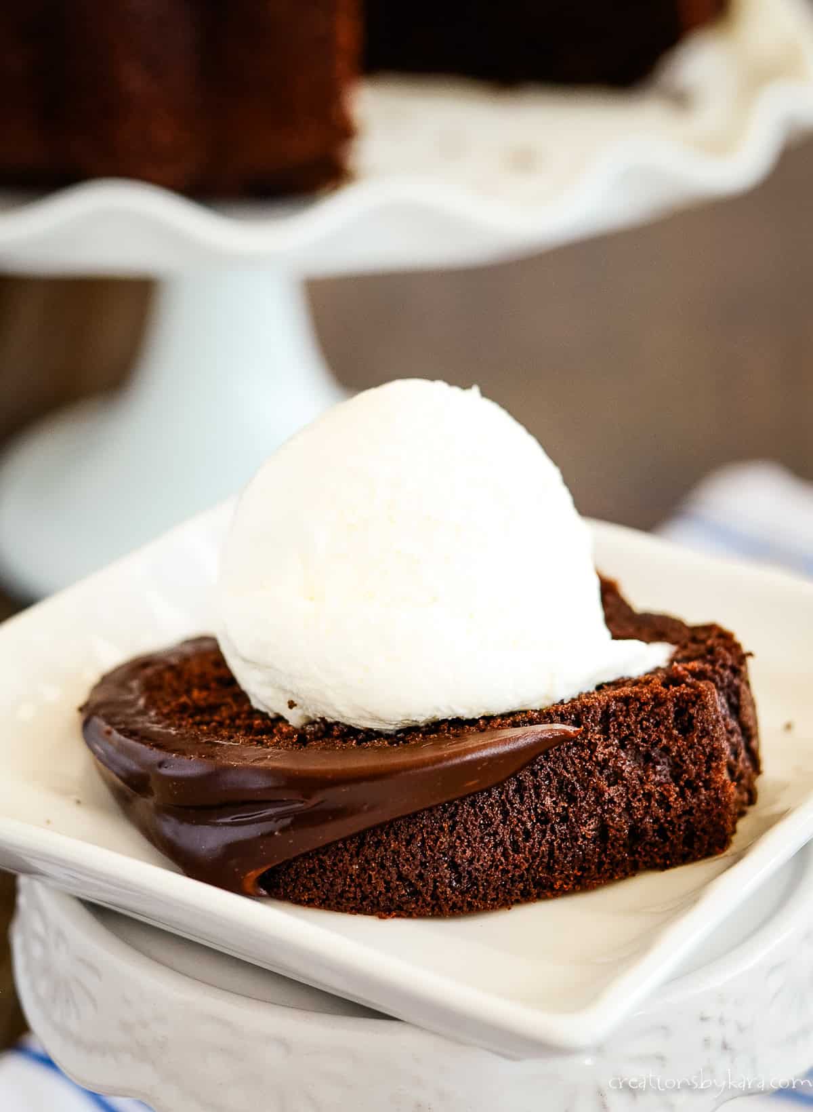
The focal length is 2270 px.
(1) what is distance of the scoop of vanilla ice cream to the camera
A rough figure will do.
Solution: 328 mm
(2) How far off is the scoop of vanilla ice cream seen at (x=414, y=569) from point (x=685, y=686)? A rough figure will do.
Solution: 43 mm
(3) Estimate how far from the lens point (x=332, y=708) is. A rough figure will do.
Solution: 329 mm
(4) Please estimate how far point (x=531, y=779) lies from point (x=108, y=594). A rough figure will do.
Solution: 93 mm
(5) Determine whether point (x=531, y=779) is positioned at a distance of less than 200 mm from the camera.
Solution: No
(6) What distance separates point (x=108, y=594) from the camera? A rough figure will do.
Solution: 379 mm
